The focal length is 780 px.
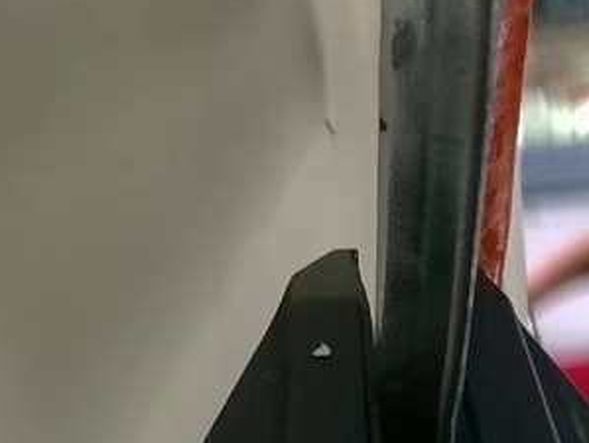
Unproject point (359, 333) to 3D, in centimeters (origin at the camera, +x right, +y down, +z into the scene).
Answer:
(0.6, 1.1, 7.4)

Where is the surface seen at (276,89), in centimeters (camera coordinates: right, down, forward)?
(-0.6, -4.4, 25.6)

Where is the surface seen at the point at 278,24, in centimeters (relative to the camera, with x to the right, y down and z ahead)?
(-0.5, -6.7, 26.2)

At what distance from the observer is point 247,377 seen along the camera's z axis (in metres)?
0.074

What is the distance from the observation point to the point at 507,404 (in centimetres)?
6.6

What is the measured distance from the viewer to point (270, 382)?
70 mm

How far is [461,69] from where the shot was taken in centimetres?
5.6

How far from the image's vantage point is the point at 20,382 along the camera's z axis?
0.138m

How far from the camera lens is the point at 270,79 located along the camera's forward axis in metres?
0.253

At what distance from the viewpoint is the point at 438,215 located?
5.9cm

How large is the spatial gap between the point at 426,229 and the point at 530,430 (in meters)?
0.019

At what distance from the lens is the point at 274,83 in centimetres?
25.4

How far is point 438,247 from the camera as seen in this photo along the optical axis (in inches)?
2.35
